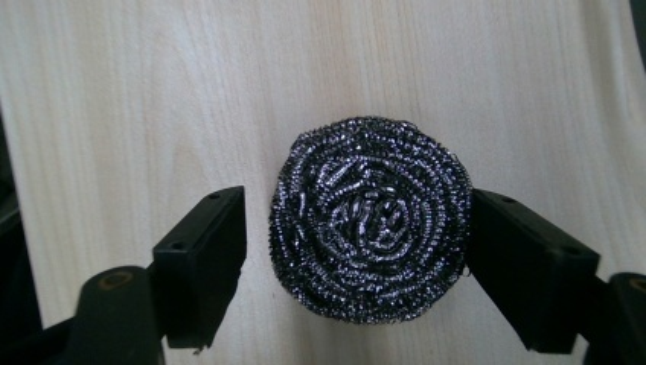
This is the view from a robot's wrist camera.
Operator: In this picture, how far from the camera is pixel <559, 43>?
Robot: About 11.8 cm.
Operator: Is pixel <111, 171> or pixel <293, 198> the nearer one?
Robot: I'd say pixel <293, 198>.
Operator: Need to know the nearer one: pixel <203, 60> or pixel <387, 253>.
Robot: Pixel <387, 253> sits closer.
Operator: what is distance of pixel <322, 253> to the camera
Robot: I'd estimate 9.2 cm.
Operator: is pixel <249, 283> further away than 10 cm from cam
(yes/no)
Robot: Yes
